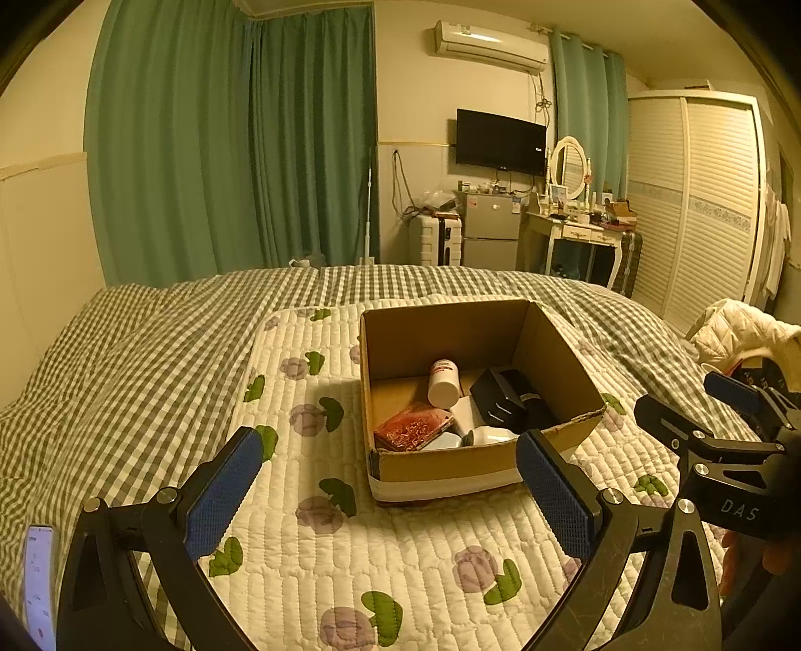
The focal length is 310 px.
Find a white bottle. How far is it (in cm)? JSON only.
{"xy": [443, 384], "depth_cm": 33.2}
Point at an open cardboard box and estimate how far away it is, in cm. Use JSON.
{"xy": [441, 471], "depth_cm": 22.1}
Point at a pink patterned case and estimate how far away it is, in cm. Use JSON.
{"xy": [414, 426], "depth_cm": 32.0}
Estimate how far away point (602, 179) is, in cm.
187.0
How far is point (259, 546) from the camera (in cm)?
20.5
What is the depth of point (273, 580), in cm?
18.4
